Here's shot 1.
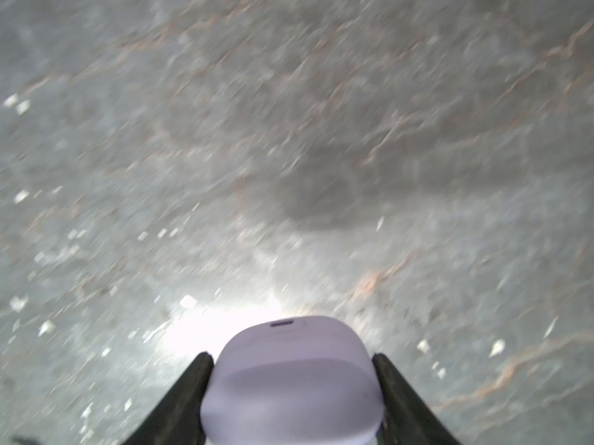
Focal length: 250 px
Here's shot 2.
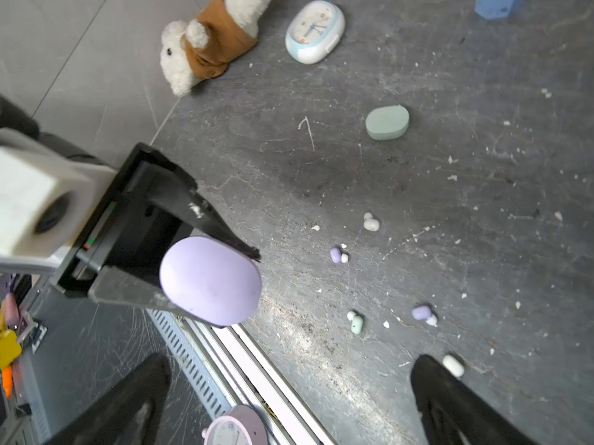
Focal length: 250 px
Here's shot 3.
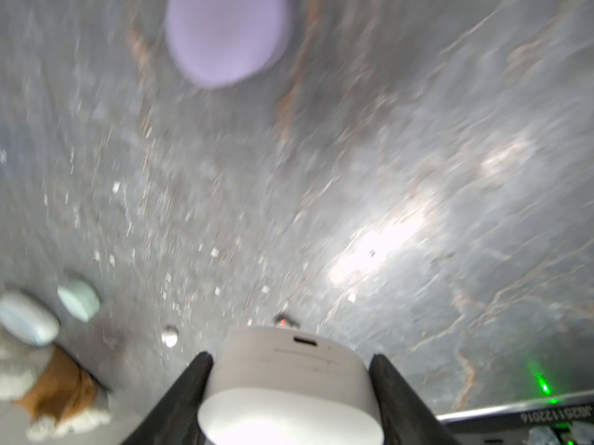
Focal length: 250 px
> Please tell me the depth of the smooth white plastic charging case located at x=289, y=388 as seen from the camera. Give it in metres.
The range from the camera to the smooth white plastic charging case located at x=289, y=388 is 0.071 meters.
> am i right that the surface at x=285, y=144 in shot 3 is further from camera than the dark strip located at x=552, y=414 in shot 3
No
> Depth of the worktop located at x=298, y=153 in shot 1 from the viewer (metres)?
The worktop located at x=298, y=153 in shot 1 appears at a camera distance of 0.145 meters.
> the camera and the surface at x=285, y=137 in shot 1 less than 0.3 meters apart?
Yes
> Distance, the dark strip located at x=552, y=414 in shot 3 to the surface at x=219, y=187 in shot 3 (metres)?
Measured point to point, the dark strip located at x=552, y=414 in shot 3 and the surface at x=219, y=187 in shot 3 are 0.299 meters apart.
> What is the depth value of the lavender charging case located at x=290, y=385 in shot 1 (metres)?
The estimated depth of the lavender charging case located at x=290, y=385 in shot 1 from the camera is 0.071 meters.
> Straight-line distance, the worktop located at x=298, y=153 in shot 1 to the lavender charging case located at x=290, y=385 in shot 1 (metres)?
Measured in 3D, the distance from the worktop located at x=298, y=153 in shot 1 to the lavender charging case located at x=290, y=385 in shot 1 is 0.110 meters.
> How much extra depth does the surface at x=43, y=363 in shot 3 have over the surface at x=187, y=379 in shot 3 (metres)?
The depth of the surface at x=43, y=363 in shot 3 exceeds that of the surface at x=187, y=379 in shot 3 by 0.442 meters.
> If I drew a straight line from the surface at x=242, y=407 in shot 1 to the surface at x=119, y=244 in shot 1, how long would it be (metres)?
The Euclidean distance from the surface at x=242, y=407 in shot 1 to the surface at x=119, y=244 in shot 1 measures 0.141 meters.
